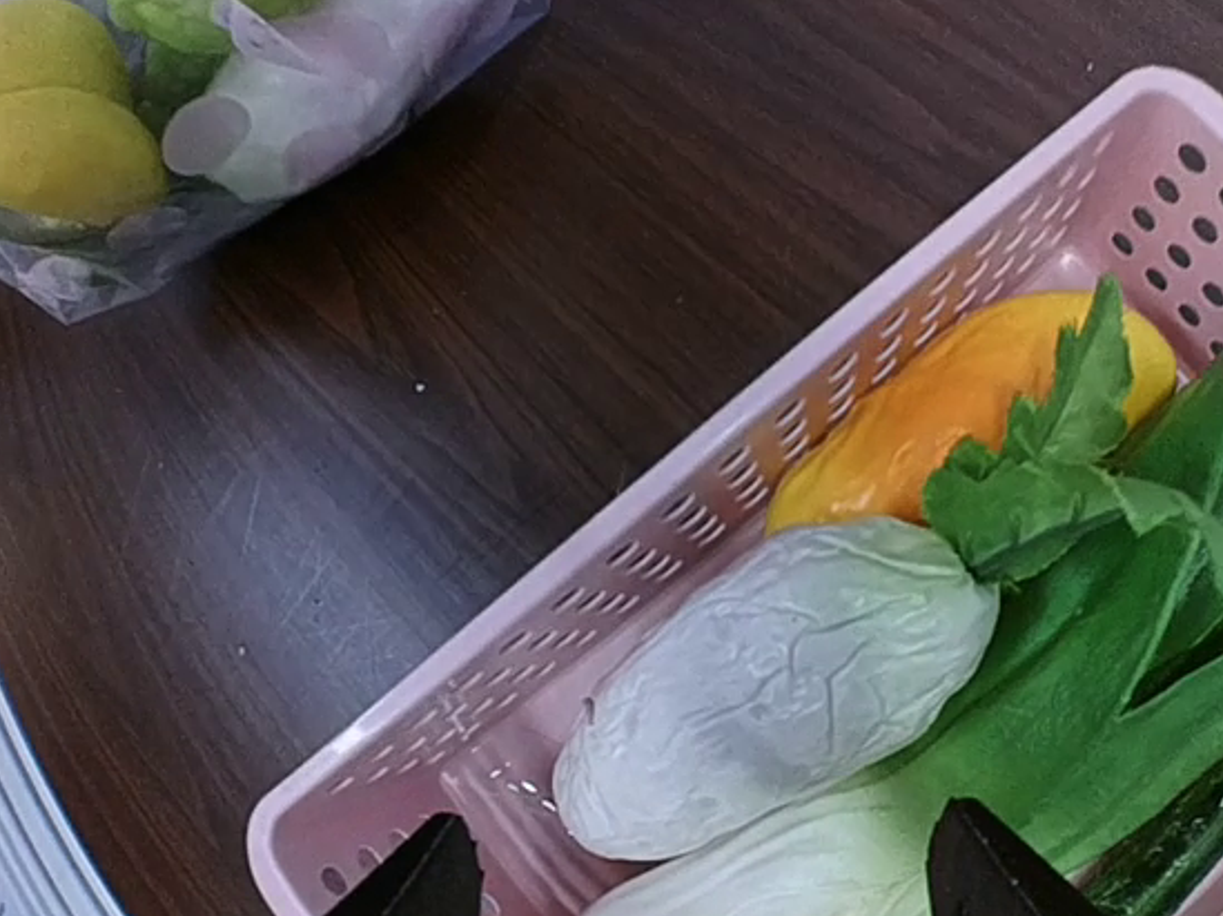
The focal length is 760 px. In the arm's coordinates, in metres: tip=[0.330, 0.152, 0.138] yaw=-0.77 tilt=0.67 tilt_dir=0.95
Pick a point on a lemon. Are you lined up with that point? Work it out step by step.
Lemon: at (56, 150)
Spot straight below the gripper: (726, 790)
Error right in the image ~ -0.156 m
Error up in the image ~ 0.135 m
Image right, in the arm's axes = (cos(yaw), sin(yaw)) = (cos(-0.77), sin(-0.77)) = (0.718, -0.696)
Image up, in the arm's axes = (-sin(yaw), cos(yaw)) = (0.696, 0.718)
Move = error right * image right + error up * image up = -0.156 * (0.718, -0.696) + 0.135 * (0.696, 0.718) = (-0.018, 0.206) m
Goal = tip + move = (0.330, 0.152) + (-0.018, 0.206) = (0.312, 0.358) m
Length of the move = sqrt((-0.018)**2 + 0.206**2) = 0.207 m
Lined up (within 0.02 m)? 0.207 >= 0.02, so no
